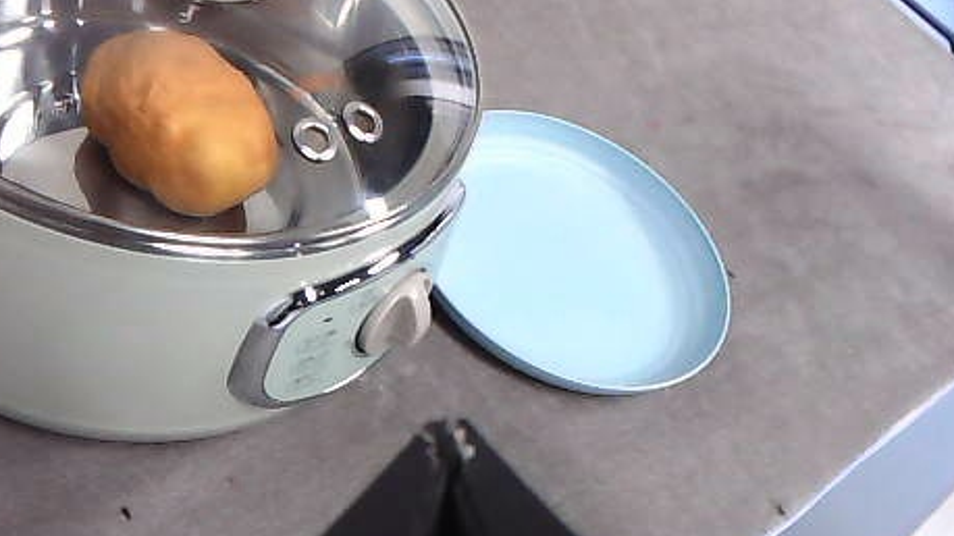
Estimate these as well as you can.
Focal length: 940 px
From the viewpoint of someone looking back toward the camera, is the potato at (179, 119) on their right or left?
Right.
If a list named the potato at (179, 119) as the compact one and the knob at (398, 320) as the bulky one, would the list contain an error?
Yes.
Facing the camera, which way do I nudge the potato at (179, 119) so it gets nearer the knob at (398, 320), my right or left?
Left.
